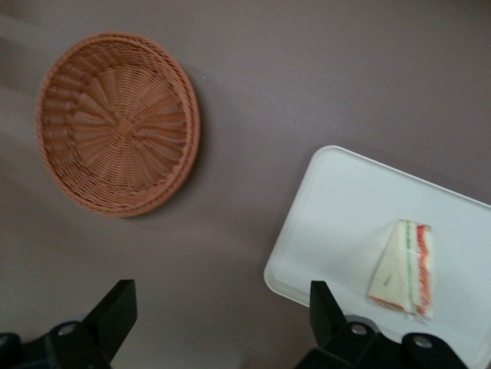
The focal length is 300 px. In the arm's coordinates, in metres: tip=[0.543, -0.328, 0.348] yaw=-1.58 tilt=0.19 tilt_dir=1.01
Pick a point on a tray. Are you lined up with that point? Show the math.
Tray: at (337, 223)
Where the gripper would land: (271, 205)
Gap right in the image ≈ 0.108 m
Gap up in the image ≈ -0.028 m
Image right, in the arm's axes = (cos(yaw), sin(yaw)) = (cos(-1.58), sin(-1.58)) = (-0.009, -1.000)
Image up, in the arm's axes = (-sin(yaw), cos(yaw)) = (1.000, -0.009)
Move = gap right × image right + gap up × image up = 0.108 × (-0.009, -1.000) + (-0.028) × (1.000, -0.009) = (-0.029, -0.108) m
New position = tip + move = (0.543, -0.328) + (-0.029, -0.108) = (0.514, -0.436) m
Length of the move = √((-0.029)² + (-0.108)²) = 0.112 m
Lined up (within 0.02 m)? 0.112 ≥ 0.02, so no
